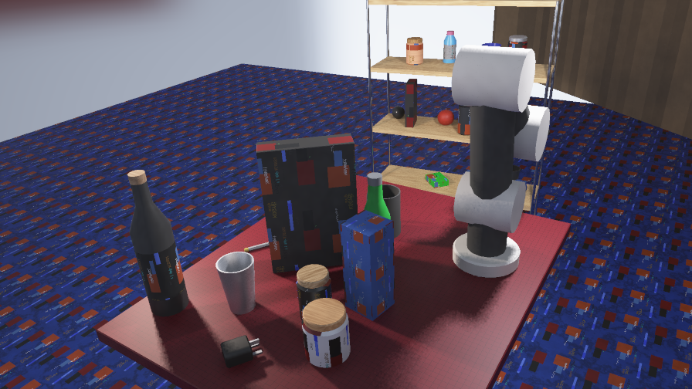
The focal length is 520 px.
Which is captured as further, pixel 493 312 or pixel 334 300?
pixel 493 312

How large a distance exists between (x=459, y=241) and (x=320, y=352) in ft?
1.47

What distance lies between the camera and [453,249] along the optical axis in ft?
3.80

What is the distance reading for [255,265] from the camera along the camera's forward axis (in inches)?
47.11

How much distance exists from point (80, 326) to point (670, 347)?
8.366 feet

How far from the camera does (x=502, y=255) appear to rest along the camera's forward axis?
3.677ft

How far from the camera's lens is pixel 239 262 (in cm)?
105.8

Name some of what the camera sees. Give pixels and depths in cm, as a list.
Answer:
- cup [238,281]: 100.1 cm
- jar [326,333]: 87.1 cm
- box [306,198]: 109.4 cm

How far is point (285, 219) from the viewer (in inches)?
43.67

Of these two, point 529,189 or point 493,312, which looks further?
point 529,189

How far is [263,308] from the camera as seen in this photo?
1061 mm

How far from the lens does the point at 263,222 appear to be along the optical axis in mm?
1372

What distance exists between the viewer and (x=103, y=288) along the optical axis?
2.67m

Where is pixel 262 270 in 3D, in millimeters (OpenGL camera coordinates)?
(-189, -171, -1179)

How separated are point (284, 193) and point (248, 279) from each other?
0.19 meters

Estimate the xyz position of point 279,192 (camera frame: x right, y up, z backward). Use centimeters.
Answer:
(-13.8, 0.4, -107.9)

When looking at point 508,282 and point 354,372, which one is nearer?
point 354,372

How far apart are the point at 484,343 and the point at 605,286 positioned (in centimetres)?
182.3
